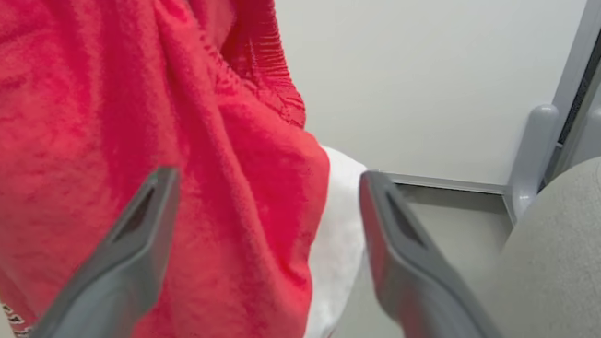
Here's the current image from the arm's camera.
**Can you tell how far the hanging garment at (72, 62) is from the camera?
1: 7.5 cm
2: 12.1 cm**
2

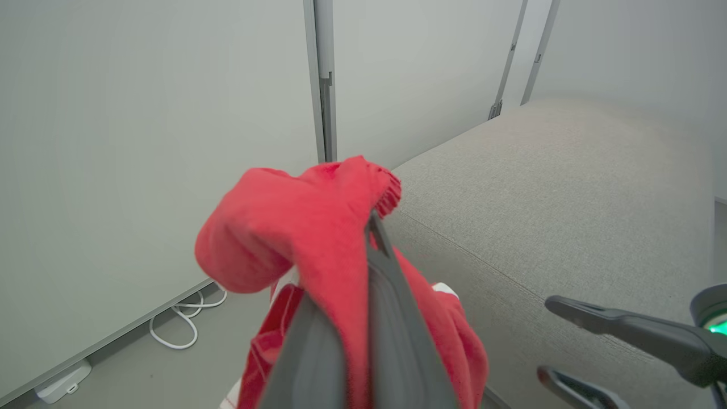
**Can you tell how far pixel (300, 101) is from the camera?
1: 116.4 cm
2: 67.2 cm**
2

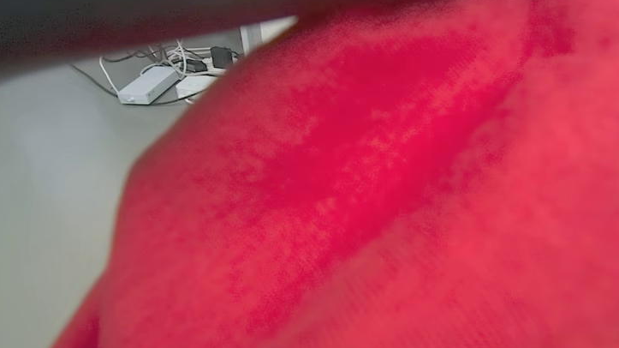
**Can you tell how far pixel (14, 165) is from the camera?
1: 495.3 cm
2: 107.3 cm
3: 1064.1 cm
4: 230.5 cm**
2

